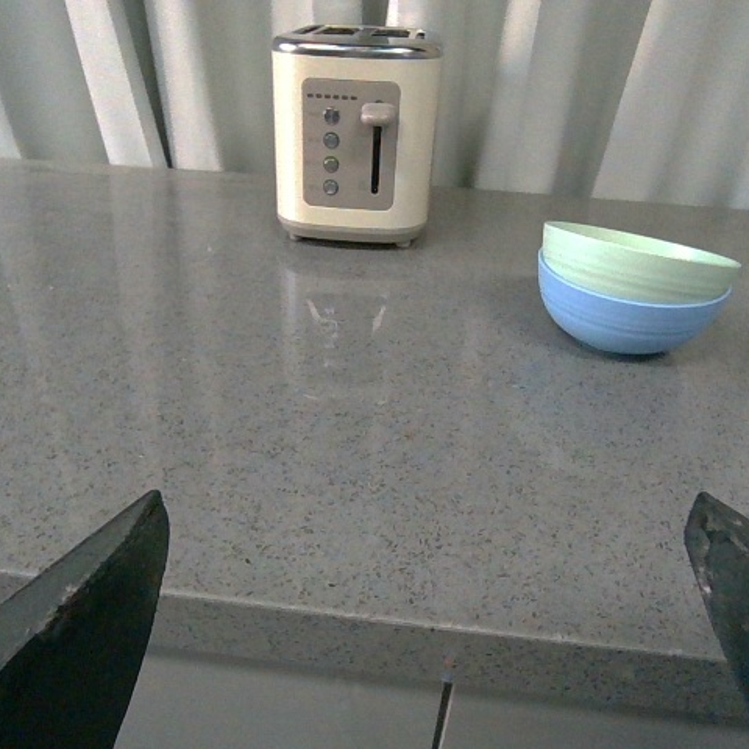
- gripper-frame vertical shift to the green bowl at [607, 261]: down by 5.9cm
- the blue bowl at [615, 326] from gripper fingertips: 35.0cm
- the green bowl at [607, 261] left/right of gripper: right
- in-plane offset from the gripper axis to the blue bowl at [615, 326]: right by 15.8cm, then down by 10.2cm
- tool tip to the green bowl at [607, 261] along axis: 29.9cm
